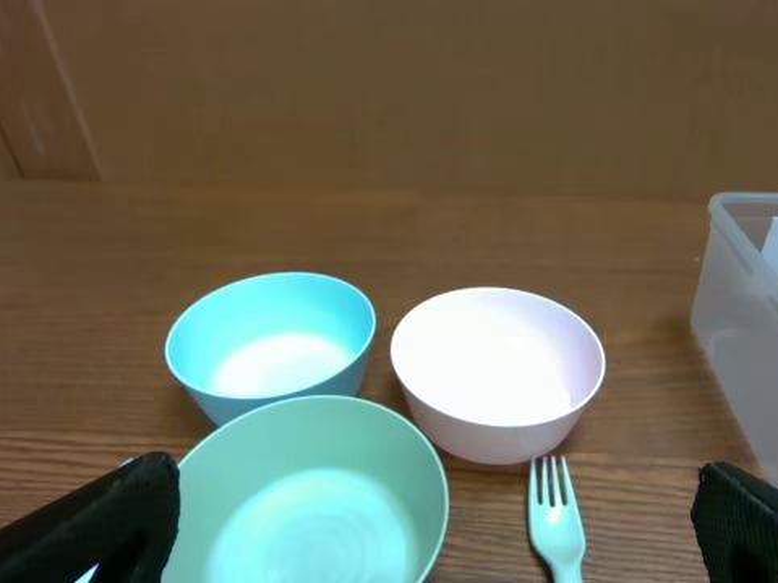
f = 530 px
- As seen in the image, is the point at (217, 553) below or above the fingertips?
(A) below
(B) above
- A
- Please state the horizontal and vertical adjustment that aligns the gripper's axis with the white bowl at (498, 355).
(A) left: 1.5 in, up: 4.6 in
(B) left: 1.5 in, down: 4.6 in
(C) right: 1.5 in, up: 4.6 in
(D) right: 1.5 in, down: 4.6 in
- D
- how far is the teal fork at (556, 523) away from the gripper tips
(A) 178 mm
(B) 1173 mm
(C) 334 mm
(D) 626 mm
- A
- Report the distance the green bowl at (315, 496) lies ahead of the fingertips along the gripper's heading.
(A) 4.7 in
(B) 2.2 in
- A
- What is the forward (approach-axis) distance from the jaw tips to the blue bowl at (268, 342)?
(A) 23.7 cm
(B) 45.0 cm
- A
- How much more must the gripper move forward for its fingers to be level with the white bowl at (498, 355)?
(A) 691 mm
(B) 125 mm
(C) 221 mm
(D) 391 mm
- C
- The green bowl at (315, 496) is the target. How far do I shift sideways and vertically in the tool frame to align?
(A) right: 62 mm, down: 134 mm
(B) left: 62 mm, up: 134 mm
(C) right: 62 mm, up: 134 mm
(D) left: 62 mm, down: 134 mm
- D
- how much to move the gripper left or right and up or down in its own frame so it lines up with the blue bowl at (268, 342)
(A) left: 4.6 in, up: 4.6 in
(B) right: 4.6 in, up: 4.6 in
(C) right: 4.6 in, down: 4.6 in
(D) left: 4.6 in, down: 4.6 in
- D
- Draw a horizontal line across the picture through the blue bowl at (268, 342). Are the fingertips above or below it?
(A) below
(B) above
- A
